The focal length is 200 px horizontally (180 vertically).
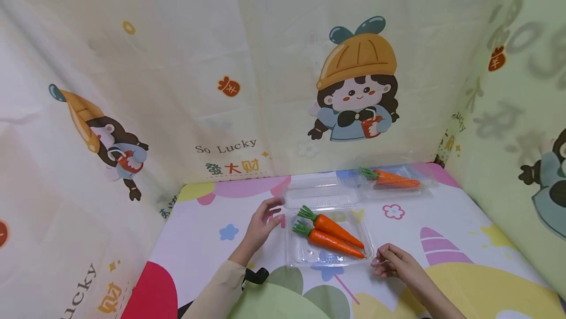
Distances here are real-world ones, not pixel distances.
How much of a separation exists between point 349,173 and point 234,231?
1.512 ft

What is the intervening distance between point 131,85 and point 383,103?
70.1 centimetres

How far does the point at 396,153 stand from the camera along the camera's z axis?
2.350 ft

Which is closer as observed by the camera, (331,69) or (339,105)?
(331,69)

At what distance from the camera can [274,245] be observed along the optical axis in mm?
583

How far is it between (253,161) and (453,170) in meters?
0.682

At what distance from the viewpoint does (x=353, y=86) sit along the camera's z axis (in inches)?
22.61

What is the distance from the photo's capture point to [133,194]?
22.28 inches

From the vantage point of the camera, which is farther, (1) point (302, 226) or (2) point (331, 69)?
(1) point (302, 226)

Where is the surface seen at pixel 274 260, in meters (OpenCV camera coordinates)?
(-0.025, 0.304, 0.551)

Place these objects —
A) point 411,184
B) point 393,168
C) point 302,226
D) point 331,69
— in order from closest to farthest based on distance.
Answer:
1. point 331,69
2. point 302,226
3. point 411,184
4. point 393,168

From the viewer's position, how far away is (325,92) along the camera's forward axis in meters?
0.584

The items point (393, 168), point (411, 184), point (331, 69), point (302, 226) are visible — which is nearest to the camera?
point (331, 69)

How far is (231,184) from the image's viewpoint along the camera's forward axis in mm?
806

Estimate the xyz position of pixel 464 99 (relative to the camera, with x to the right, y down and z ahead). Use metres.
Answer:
(0.570, -0.208, 0.645)

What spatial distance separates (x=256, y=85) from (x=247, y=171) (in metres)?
0.348

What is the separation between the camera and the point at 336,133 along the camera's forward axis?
0.680m

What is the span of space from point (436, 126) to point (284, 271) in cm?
67.9

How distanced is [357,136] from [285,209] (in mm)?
356

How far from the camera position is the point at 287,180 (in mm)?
769

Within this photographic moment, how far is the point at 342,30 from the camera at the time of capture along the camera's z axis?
48.5 cm

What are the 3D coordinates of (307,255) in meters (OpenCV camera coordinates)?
(0.065, 0.292, 0.560)

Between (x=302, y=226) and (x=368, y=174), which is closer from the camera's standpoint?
(x=302, y=226)
